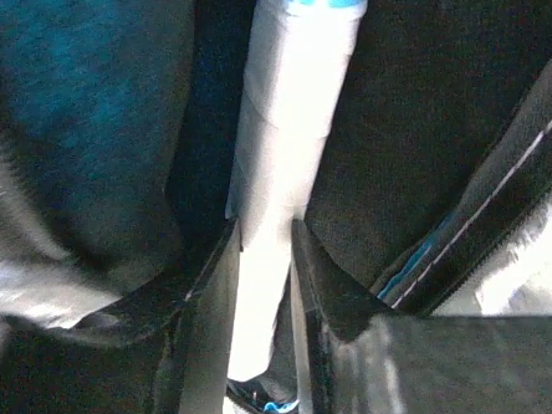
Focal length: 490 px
[INFO] the spot at pixel x=429, y=69 depth estimate (m): 0.11
[INFO] the spot at pixel x=408, y=85 depth estimate (m): 0.11
[INFO] the spot at pixel x=399, y=13 depth estimate (m): 0.11
